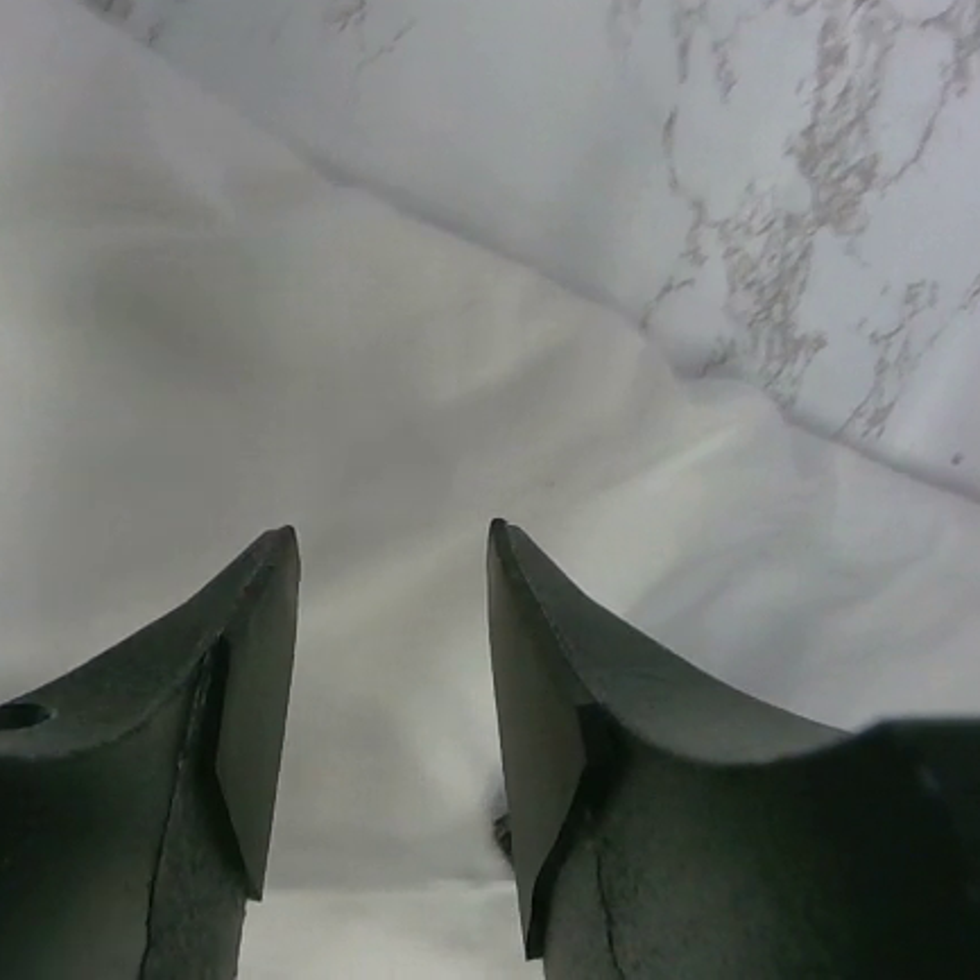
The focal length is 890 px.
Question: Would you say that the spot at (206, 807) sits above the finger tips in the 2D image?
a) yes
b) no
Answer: b) no

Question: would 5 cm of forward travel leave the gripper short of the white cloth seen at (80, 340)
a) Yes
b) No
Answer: b) No

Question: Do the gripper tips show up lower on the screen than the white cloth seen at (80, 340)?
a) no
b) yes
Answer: b) yes

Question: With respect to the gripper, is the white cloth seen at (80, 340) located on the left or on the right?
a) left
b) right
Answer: a) left

